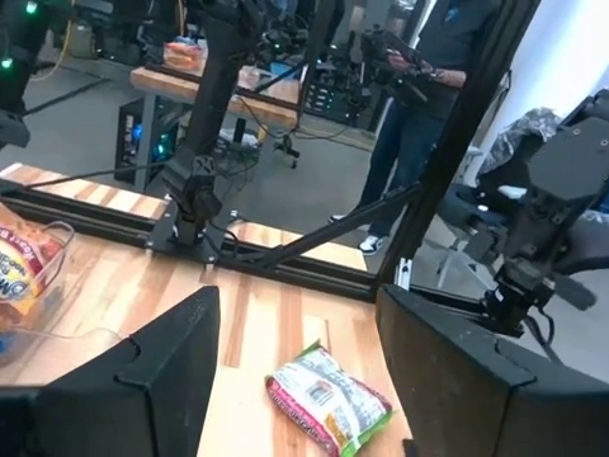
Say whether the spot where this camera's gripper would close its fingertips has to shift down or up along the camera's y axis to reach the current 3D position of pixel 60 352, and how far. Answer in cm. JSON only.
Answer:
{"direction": "down", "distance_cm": 13.1}

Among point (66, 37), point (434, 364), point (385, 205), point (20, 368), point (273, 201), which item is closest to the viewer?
point (434, 364)

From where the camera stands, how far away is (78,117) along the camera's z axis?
10.681 ft

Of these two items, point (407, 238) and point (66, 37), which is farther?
point (66, 37)

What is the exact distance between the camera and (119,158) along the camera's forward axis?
2.493 metres

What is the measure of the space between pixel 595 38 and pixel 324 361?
4.109 meters

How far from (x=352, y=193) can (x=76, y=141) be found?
218.3 centimetres

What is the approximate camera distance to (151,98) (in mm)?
1828

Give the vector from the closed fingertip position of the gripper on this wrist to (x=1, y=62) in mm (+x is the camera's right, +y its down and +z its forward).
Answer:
(-297, -183, 267)

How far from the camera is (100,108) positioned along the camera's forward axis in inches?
140.68

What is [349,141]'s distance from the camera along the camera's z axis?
14.740 ft

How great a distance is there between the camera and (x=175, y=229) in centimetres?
71.2

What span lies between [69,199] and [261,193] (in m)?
2.288

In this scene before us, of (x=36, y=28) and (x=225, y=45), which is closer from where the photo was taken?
(x=36, y=28)

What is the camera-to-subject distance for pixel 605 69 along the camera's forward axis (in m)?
3.535

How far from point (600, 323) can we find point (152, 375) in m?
3.553

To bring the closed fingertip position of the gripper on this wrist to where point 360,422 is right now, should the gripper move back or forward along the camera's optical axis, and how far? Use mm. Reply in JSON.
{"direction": "forward", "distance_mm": 375}

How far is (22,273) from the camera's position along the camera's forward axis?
1.416 ft

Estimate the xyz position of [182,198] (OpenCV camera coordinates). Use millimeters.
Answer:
(-198, -48, 650)

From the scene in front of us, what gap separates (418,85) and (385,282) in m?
1.577

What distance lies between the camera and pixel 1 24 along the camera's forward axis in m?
0.365

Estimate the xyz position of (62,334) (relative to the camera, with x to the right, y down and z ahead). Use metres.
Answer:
(-0.308, 0.135, 0.495)

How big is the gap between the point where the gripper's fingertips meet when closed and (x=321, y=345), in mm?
500

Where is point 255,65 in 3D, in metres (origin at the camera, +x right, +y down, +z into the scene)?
(-0.261, -0.860, 2.159)

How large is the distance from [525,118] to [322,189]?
1.465 meters

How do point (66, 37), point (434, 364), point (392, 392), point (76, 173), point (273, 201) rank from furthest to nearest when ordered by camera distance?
point (66, 37) → point (273, 201) → point (76, 173) → point (392, 392) → point (434, 364)

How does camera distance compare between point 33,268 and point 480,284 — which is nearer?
point 33,268
